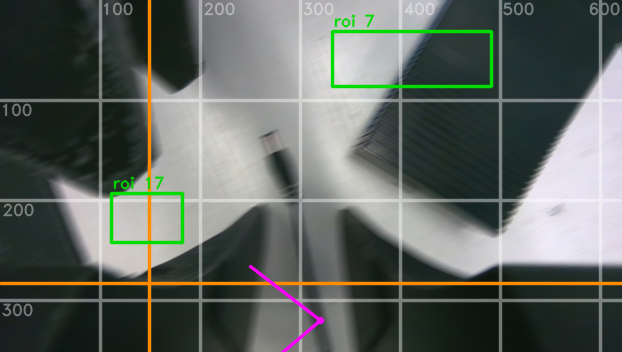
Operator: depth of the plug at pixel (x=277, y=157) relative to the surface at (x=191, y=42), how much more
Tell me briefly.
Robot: About 44 mm.
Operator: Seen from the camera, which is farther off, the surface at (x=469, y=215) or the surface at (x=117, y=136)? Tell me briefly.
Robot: Farther: the surface at (x=469, y=215)
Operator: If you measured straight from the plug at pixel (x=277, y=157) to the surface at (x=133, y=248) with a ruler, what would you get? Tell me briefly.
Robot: ~84 mm
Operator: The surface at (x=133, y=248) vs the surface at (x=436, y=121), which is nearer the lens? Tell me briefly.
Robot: The surface at (x=436, y=121).
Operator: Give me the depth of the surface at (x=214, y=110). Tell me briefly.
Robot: Approximately 152 mm.
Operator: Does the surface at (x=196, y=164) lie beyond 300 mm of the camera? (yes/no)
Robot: No
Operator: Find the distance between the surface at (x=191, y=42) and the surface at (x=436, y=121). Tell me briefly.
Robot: About 93 mm apart.
